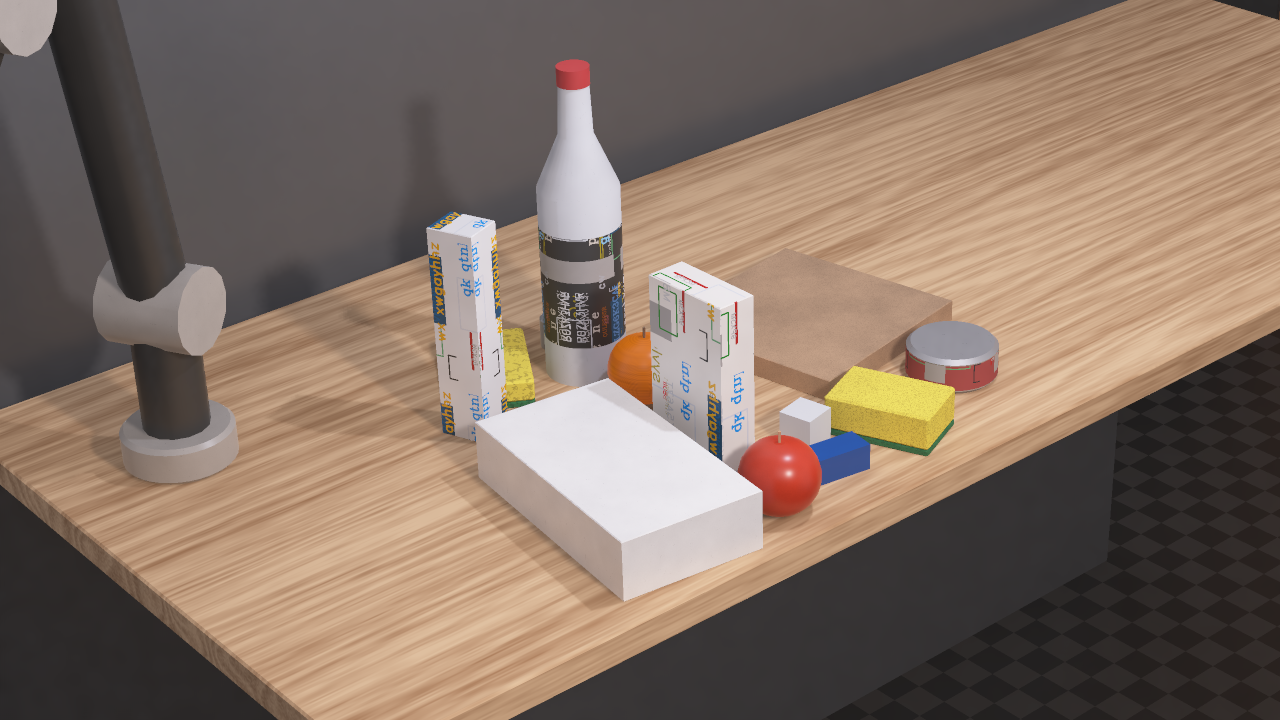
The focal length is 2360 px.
Tell me how far into the scene the box near (467, 321) sits, measured from the camera. (in centimetres)
204 cm.
i need the depth for pixel (472, 442)
(in centimetres)
210 cm.
what is distance of pixel (160, 309) to the camera
(in centimetres)
197 cm.
For this image, determine the depth of the sponge near (891, 410). (in centimetres)
205 cm.
